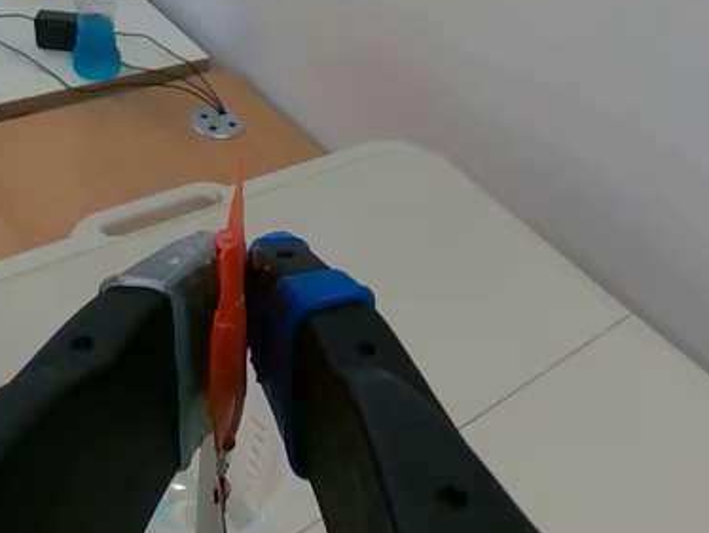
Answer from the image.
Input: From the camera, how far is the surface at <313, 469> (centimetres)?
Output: 10.3
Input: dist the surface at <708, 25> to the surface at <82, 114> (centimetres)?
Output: 76.8
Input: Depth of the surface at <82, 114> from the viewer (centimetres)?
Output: 99.6
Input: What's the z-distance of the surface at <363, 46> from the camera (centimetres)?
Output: 91.5
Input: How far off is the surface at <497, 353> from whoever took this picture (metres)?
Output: 0.552
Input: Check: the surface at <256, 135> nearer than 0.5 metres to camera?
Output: no
